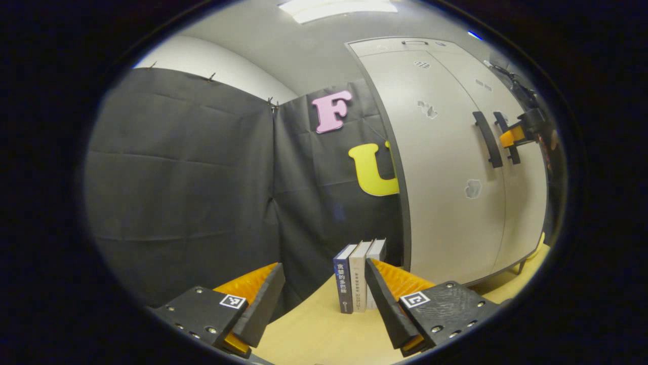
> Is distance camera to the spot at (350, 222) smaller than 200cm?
yes
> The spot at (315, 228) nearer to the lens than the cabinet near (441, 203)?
no
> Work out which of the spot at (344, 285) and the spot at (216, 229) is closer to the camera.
the spot at (344, 285)
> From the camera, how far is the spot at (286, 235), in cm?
101cm
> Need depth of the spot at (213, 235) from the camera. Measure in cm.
63cm
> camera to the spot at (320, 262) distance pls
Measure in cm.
96cm
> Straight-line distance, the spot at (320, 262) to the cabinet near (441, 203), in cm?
90cm
